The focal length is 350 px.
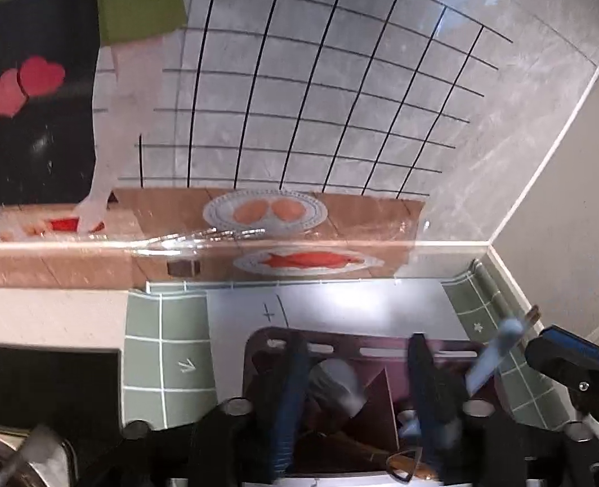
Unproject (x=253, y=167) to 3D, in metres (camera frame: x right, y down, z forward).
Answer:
(-0.040, -0.063, 0.283)

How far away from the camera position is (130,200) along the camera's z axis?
0.28m

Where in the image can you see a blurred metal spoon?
(333, 380)

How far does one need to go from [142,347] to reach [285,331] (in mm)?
159

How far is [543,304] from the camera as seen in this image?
1.130 feet

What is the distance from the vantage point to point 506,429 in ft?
0.18

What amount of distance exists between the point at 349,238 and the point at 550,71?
11.12 inches

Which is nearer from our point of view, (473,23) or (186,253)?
(473,23)

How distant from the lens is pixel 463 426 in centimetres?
6.2

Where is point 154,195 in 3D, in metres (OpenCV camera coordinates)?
(-0.126, -0.041, 0.279)

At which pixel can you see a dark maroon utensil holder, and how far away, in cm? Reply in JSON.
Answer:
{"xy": [382, 377], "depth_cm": 22.4}

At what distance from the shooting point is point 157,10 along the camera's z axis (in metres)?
0.17

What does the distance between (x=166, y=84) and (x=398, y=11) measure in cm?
17.2

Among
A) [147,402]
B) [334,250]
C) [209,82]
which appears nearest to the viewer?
[209,82]

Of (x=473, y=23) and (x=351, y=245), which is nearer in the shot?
(x=473, y=23)

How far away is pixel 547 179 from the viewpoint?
1.113ft

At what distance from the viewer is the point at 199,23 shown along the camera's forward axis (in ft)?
0.62

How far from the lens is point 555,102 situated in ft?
0.91

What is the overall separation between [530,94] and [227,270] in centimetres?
35.8
